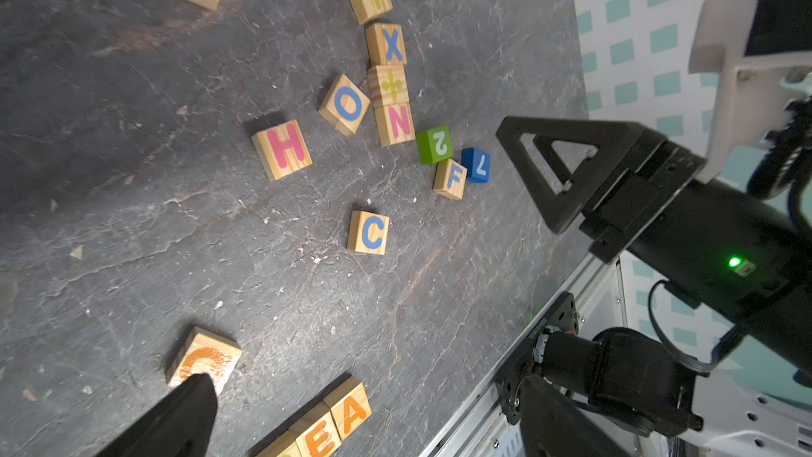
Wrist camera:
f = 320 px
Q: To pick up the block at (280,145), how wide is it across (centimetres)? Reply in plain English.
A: Around 3.1 cm, I'd say.
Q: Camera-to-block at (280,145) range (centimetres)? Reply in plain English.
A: The depth is 20.8 cm.
